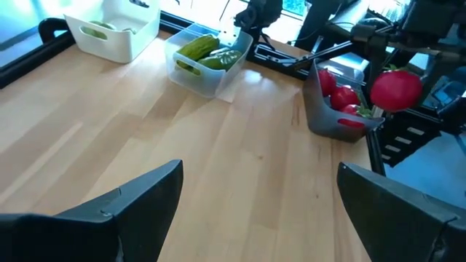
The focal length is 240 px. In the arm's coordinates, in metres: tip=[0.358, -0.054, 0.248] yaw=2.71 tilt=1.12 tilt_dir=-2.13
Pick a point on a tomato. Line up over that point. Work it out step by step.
Tomato: pixel (395, 89)
Spot straight below the gripper: below the image
Error right in the image: about 0.254 m
Error up in the image: about 0.229 m
Image right, in the arm's axes = (cos(yaw), sin(yaw)) = (cos(2.71), sin(2.71)) = (-0.908, 0.418)
Image up, in the arm's axes = (-sin(yaw), cos(yaw)) = (-0.418, -0.908)
Move = error right * image right + error up * image up = 0.254 * (-0.908, 0.418) + 0.229 * (-0.418, -0.908) = (-0.326, -0.102) m
Target = tip + move = (0.358, -0.054) + (-0.326, -0.102) = (0.032, -0.156) m
Length of the move = sqrt((-0.326)^2 + (-0.102)^2) = 0.342 m
Lined up before the move (within 0.02 m)? 0.342 >= 0.02, so no
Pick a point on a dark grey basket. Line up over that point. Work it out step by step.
Dark grey basket: pixel (328, 119)
Spot straight below the gripper: below the image
Error right in the image: about 0.238 m
Error up in the image: about 0.293 m
Image right, in the arm's axes = (cos(yaw), sin(yaw)) = (cos(2.71), sin(2.71)) = (-0.908, 0.418)
Image up, in the arm's axes = (-sin(yaw), cos(yaw)) = (-0.418, -0.908)
Move = error right * image right + error up * image up = 0.238 * (-0.908, 0.418) + 0.293 * (-0.418, -0.908) = (-0.339, -0.167) m
Target = tip + move = (0.358, -0.054) + (-0.339, -0.167) = (0.019, -0.221) m
Length of the move = sqrt((-0.339)^2 + (-0.167)^2) = 0.378 m
Lined up before the move (within 0.02 m)? 0.378 >= 0.02, so no
